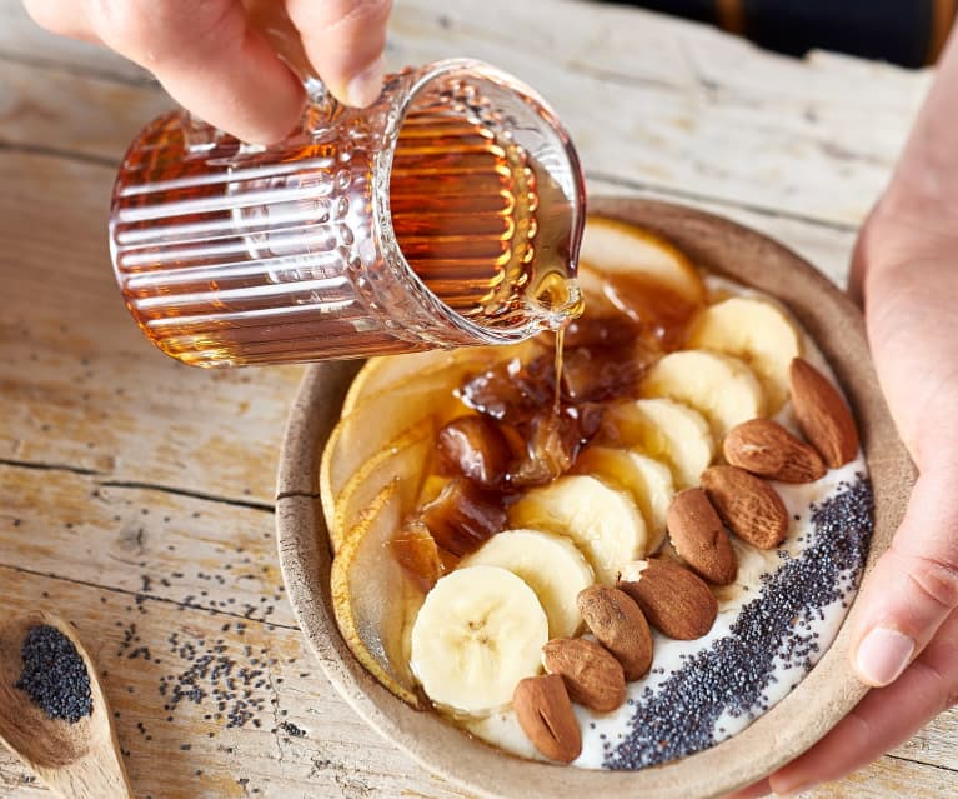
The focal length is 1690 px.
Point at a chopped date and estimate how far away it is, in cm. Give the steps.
Pixel: (553, 444)
Endpoints: (511, 485), (598, 405)
Size in pixels = √((598 - 511)² + (485 - 405)²) = 118 px
Actual size ≈ 2.6 cm
Depth = focal length · actual size / size in pixels = 1690 · 2.6 / 118 = 37.2 cm
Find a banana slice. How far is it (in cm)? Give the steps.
Pixel: (477, 639)
Endpoints: (445, 707), (510, 572)
Size in pixels = √((510 - 445)² + (707 - 572)²) = 150 px
Actual size ≈ 3.0 cm
Depth = focal length · actual size / size in pixels = 1690 · 3.0 / 150 = 33.8 cm
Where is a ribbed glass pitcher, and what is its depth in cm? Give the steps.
Pixel: (354, 225)
Endpoints: (114, 259), (582, 191)
Size in pixels = √((582 - 114)² + (259 - 191)²) = 473 px
Actual size ≈ 9.2 cm
Depth = focal length · actual size / size in pixels = 1690 · 9.2 / 473 = 32.9 cm
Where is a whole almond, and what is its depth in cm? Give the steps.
Pixel: (822, 414)
Endpoints: (795, 359), (846, 463)
Size in pixels = √((846 - 795)² + (463 - 359)²) = 116 px
Actual size ≈ 2.5 cm
Depth = focal length · actual size / size in pixels = 1690 · 2.5 / 116 = 36.4 cm
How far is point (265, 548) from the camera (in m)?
0.386
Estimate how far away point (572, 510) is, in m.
0.359
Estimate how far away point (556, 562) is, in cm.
34.8
